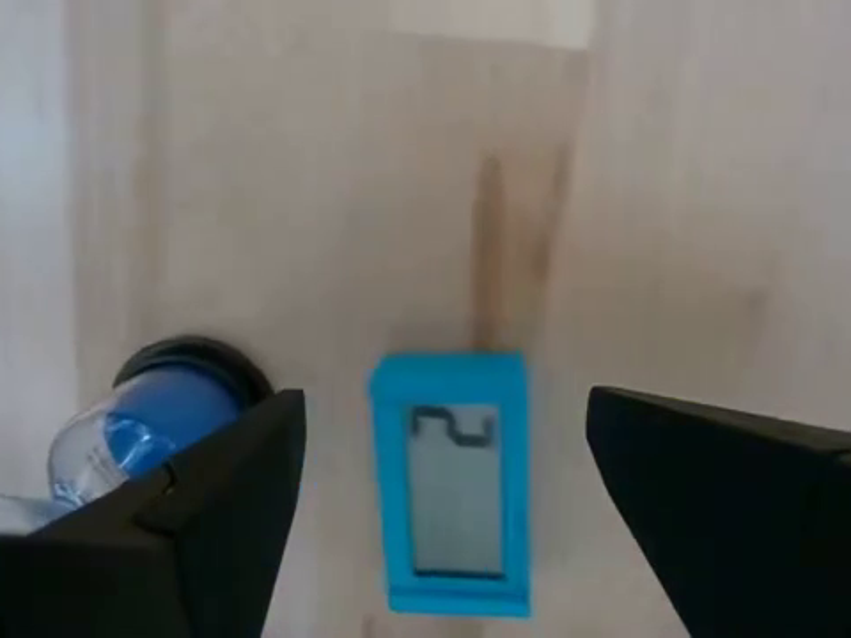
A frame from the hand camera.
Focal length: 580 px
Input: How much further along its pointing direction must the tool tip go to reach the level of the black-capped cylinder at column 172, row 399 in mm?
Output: 15mm.
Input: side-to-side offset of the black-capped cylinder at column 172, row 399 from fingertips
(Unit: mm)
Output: Left 61mm.
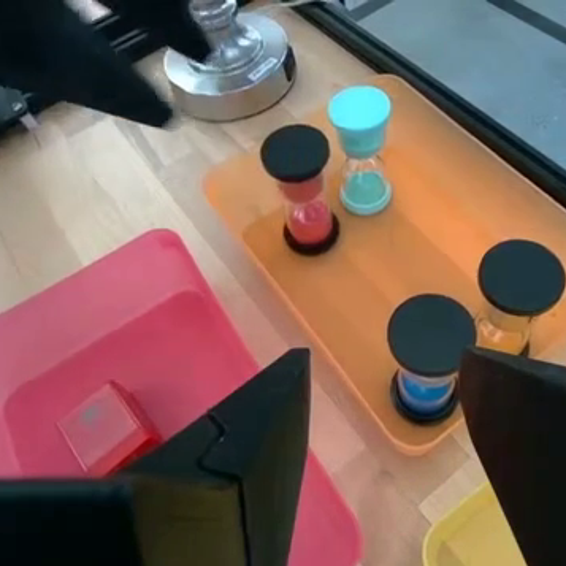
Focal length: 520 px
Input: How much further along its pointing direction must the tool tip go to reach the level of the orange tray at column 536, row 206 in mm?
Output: 321mm.
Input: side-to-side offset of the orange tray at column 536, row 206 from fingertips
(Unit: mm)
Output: Right 145mm.
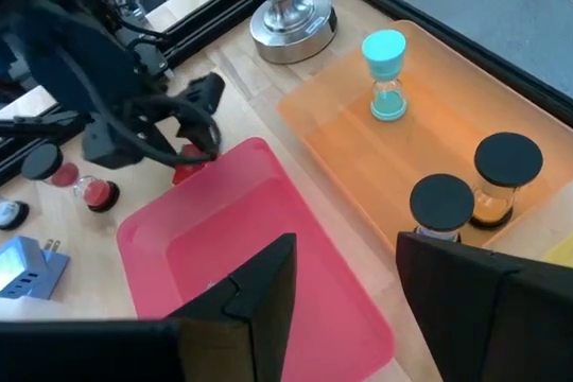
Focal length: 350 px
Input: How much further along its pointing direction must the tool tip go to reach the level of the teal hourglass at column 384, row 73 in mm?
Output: 278mm.
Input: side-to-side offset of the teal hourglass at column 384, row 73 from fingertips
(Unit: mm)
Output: Right 55mm.
